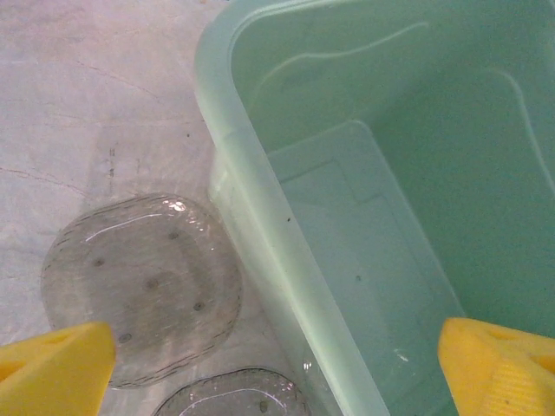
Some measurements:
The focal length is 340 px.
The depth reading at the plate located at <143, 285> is 287 mm.
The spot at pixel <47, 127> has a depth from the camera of 290 mm.
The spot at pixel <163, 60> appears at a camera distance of 336 mm.
